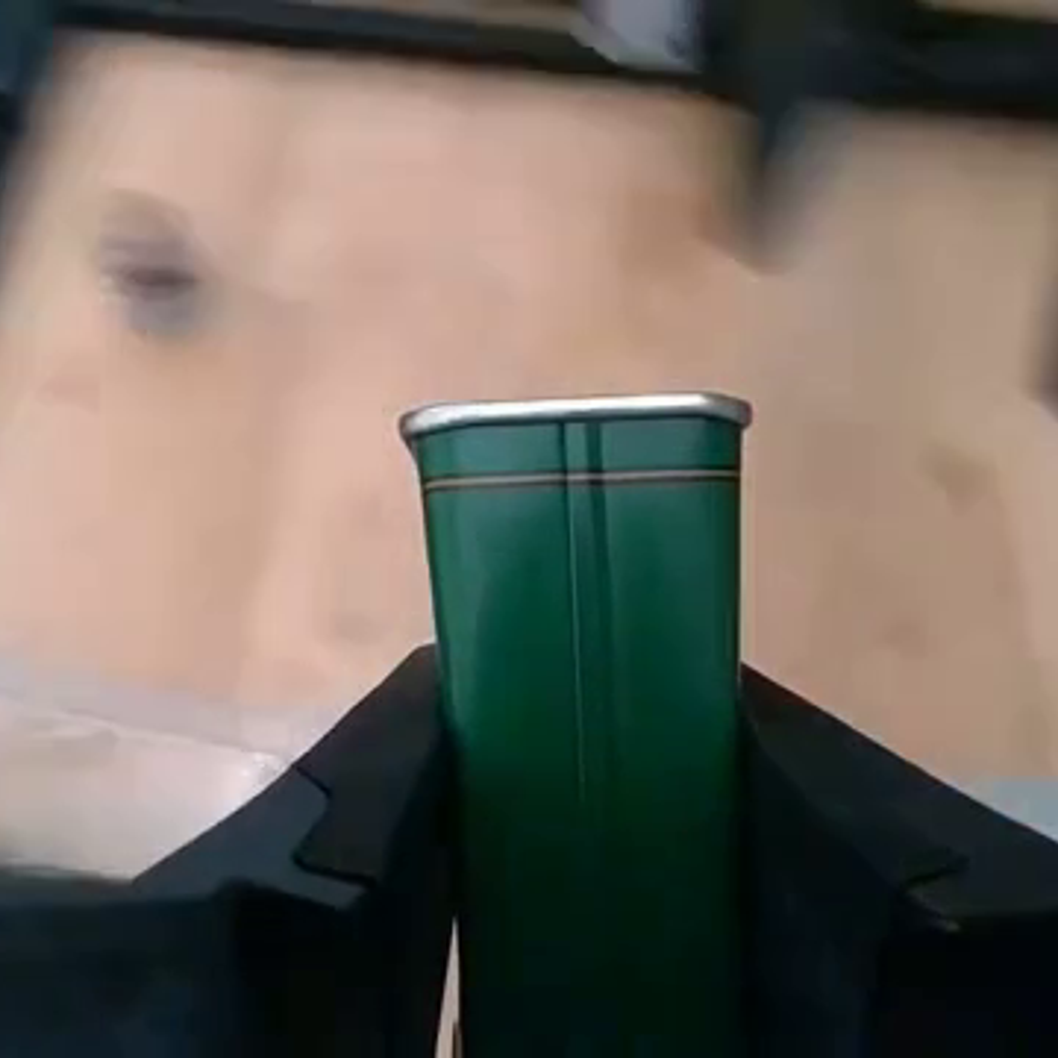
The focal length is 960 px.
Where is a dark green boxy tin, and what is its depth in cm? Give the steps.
Position in the image: (577, 486)
Edge pixels: (454, 734), (736, 723)
Size in pixels = sqrt((736 - 454)^2 + (734 - 723)^2) = 282 px
Real size: about 2.5 cm
Depth = focal length * real size / size in pixels = 960 * 2.5 / 282 = 8.5 cm
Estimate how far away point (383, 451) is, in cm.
43.0
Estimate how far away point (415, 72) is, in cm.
51.6
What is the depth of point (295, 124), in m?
0.498
